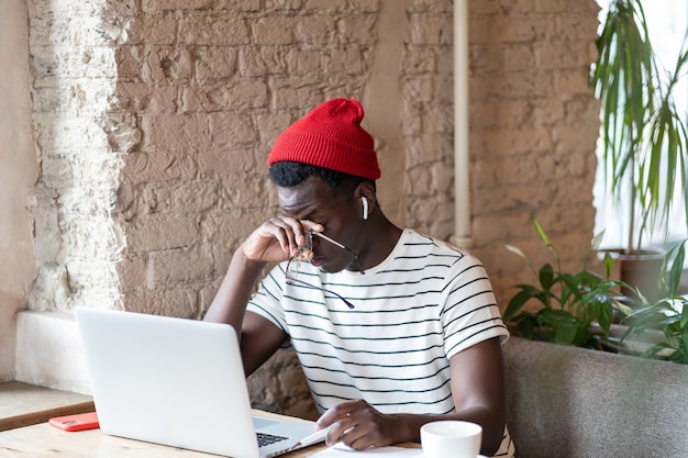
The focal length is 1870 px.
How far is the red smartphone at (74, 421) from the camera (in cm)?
354.5
